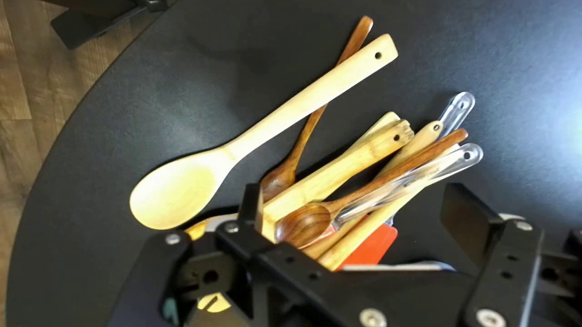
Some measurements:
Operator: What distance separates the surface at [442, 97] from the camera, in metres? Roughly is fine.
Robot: around 0.36 metres
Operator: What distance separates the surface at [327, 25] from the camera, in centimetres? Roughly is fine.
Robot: around 32 centimetres
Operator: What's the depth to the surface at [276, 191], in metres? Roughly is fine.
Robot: around 0.35 metres
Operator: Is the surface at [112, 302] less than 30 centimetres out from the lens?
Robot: no
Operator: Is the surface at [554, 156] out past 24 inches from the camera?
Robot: no
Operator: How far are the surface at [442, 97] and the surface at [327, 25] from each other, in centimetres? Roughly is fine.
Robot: around 15 centimetres
